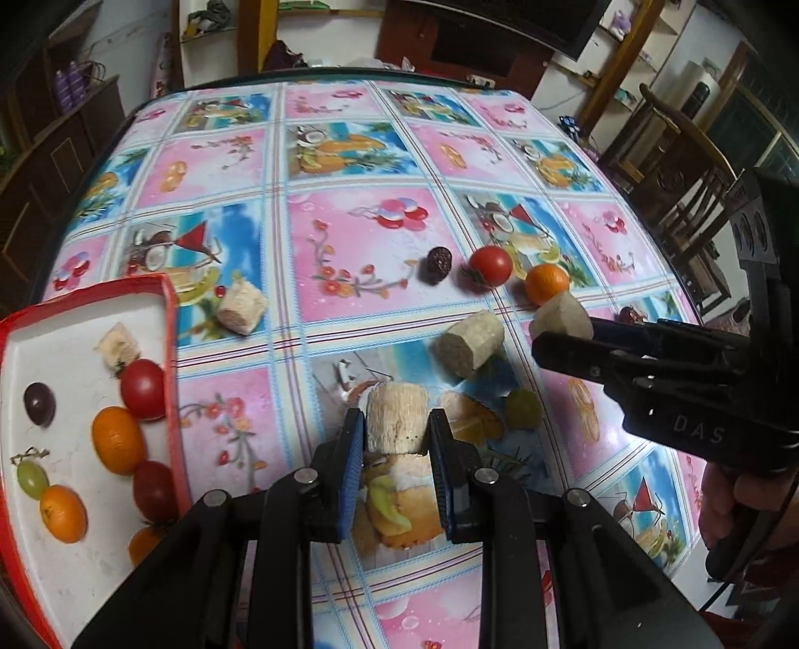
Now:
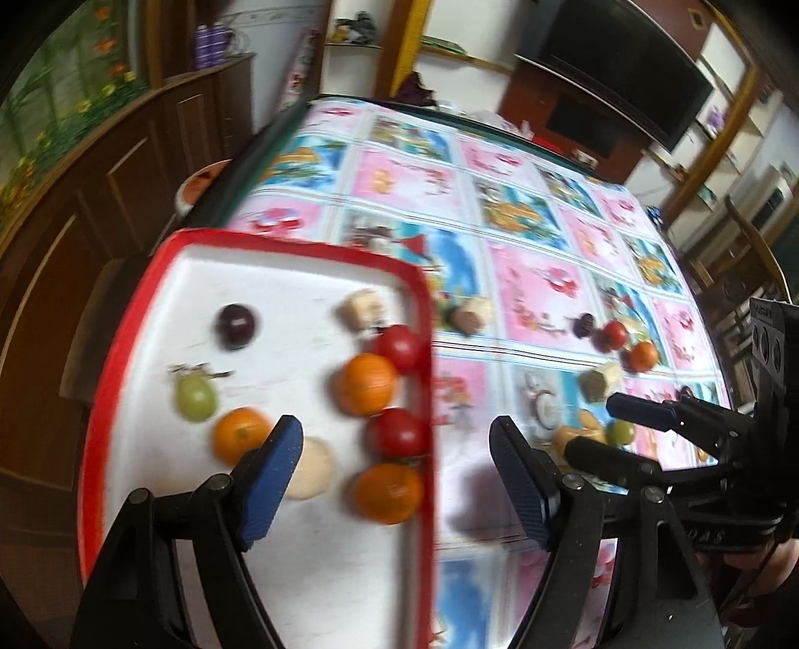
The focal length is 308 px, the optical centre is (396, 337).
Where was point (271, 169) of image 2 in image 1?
[78, 211]
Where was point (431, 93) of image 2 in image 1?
[300, 56]
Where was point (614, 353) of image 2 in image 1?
[499, 290]
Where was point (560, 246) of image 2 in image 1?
[403, 170]
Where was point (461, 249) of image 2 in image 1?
[249, 221]
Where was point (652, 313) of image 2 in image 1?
[562, 222]
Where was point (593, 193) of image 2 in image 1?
[468, 103]
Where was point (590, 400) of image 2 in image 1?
[456, 375]
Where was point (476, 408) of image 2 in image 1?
[259, 435]
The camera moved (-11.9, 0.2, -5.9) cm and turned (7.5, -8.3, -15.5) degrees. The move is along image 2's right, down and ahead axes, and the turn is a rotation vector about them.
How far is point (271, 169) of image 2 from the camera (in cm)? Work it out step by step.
Match in image 1: (78, 211)
Lens distortion: too large to triangulate
Depth by eye ≈ 28.4 cm
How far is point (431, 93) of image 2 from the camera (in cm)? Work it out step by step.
Match in image 1: (300, 56)
Lens distortion: too large to triangulate
Depth by eye ≈ 109.9 cm
